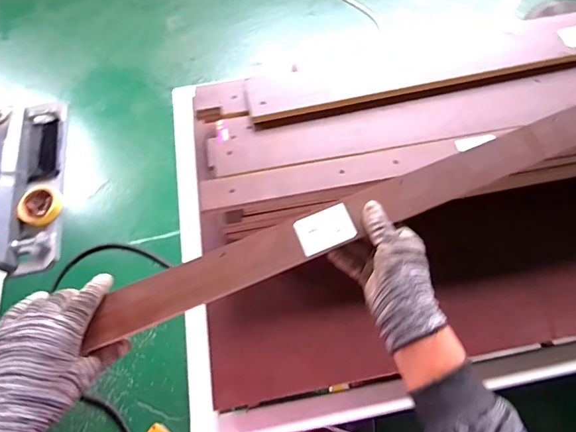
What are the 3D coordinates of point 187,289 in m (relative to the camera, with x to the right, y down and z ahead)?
(-0.107, 0.077, 0.461)

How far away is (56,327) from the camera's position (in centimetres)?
41.5

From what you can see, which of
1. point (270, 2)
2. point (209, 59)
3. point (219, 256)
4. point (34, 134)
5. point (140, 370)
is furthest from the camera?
point (270, 2)

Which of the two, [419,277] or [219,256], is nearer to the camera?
[419,277]

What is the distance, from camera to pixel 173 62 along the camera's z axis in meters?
1.971

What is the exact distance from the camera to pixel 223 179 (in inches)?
25.50

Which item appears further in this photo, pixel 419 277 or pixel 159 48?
pixel 159 48

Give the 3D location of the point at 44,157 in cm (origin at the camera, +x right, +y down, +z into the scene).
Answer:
(-66.1, -16.2, 114.3)

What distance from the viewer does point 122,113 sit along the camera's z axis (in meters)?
1.903

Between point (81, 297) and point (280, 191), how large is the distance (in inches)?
11.76

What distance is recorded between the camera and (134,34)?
2061 mm

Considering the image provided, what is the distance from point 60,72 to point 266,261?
2008mm

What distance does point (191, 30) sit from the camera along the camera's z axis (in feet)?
6.712

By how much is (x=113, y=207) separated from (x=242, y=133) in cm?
120.4

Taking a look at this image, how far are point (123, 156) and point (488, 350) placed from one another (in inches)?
63.21

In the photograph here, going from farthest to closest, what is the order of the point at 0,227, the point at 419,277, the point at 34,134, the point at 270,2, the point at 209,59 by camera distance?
the point at 270,2, the point at 209,59, the point at 34,134, the point at 0,227, the point at 419,277

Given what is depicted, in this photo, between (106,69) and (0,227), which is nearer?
(0,227)

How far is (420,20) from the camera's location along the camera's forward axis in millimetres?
2073

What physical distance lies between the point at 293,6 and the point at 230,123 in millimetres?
1774

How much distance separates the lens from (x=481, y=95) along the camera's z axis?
67.3cm

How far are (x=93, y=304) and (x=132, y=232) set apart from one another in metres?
1.287

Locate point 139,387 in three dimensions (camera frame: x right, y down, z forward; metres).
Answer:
(-0.487, 0.560, 1.446)

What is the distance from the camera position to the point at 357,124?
2.235ft
